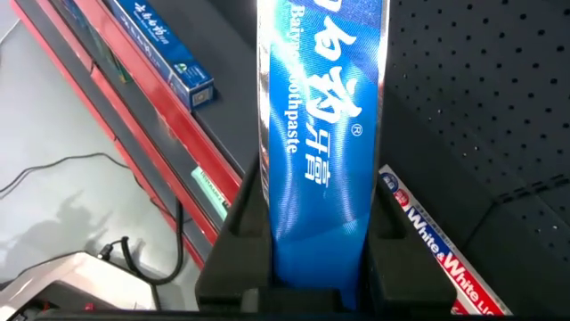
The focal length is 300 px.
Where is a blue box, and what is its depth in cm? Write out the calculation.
Position in the image: (165, 49)
Endpoints: (149, 57), (175, 36)
Size in the image = sqrt((175 - 149)**2 + (57 - 36)**2) = 33 px
Real size ~ 4.3 cm
Distance = focal length * real size / size in the image = 300 * 4.3 / 33 = 39.1 cm
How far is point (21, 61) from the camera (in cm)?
127.5
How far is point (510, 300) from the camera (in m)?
0.38
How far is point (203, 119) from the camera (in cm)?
38.0
